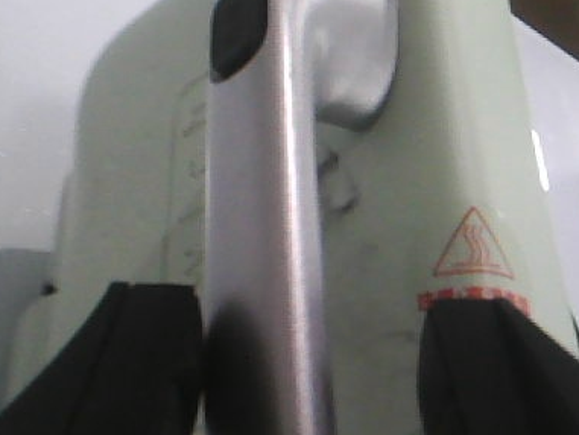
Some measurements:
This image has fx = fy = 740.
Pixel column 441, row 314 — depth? 10.7 cm
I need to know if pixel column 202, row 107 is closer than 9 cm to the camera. no
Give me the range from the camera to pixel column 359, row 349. 13.0 cm
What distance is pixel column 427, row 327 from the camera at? 10.7 cm
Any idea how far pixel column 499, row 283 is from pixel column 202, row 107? 10.1 cm
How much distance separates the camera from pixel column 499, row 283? 12.1 cm
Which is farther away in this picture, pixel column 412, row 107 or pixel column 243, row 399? pixel column 412, row 107
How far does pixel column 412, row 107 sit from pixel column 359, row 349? 4.5 cm
